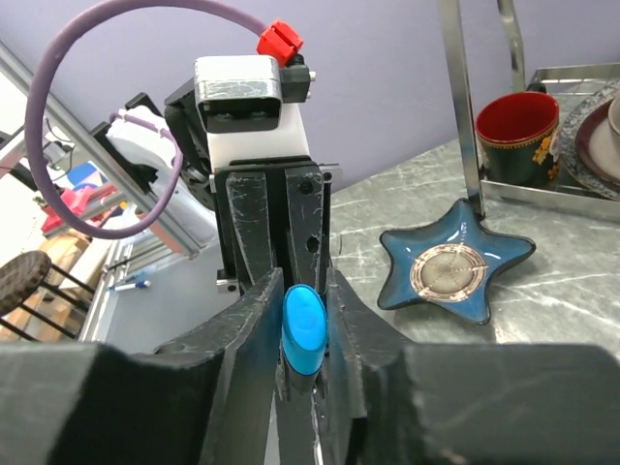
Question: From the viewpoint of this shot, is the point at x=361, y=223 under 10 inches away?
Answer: no

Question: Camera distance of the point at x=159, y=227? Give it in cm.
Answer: approximately 80.0 centimeters

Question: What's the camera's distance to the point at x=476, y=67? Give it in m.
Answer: approximately 0.701 meters

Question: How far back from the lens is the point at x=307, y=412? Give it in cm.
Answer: approximately 50.2 centimeters

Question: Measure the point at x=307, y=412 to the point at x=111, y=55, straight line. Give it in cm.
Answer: approximately 60.9 centimeters

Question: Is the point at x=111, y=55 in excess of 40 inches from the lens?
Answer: no

